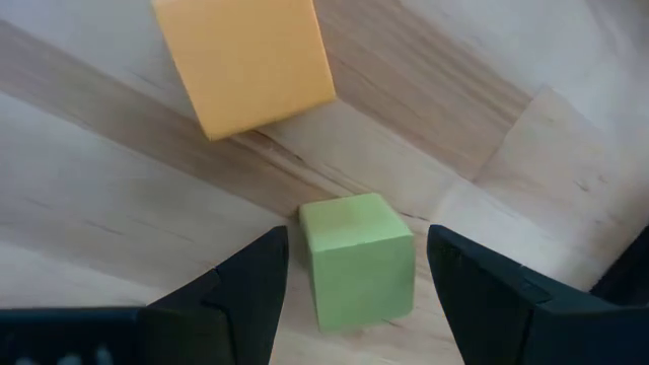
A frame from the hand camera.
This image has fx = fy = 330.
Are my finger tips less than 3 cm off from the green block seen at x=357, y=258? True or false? True.
